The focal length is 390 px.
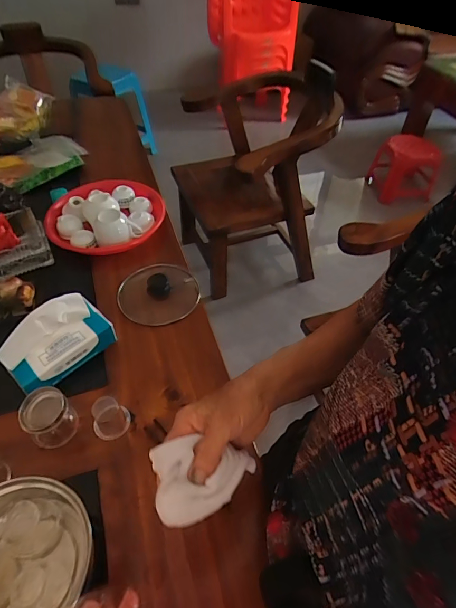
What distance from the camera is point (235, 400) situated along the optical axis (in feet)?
1.128

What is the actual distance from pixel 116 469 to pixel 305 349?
31.1 cm

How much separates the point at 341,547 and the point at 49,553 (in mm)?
340

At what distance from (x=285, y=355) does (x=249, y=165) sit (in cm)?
88.3

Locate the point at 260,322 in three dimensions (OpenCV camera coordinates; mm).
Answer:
(134, 75, 1600)

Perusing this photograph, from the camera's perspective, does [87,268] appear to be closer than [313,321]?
Yes

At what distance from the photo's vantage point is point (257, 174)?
118.7 cm

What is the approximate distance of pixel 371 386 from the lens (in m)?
0.282

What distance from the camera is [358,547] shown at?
28.4 centimetres

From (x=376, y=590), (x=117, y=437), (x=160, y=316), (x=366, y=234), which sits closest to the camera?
(x=376, y=590)

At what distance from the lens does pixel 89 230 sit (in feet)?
2.761

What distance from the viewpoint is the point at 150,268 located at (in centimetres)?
78.0

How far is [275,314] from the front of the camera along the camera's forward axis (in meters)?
1.608

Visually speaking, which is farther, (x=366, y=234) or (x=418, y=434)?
(x=366, y=234)

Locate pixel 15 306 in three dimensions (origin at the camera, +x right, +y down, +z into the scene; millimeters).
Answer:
(-386, 5, 701)

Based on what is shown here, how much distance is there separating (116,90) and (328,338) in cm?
169.0

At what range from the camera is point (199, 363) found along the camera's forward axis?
63.8 cm

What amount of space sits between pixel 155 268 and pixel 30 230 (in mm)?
264

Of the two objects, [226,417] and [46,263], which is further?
[46,263]

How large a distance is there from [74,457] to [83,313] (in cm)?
21.5

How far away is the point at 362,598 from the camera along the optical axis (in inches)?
10.68

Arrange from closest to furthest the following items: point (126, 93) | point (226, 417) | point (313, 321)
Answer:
point (226, 417), point (313, 321), point (126, 93)

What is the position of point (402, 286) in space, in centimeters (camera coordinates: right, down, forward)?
(13.1, -1.3, 29.1)
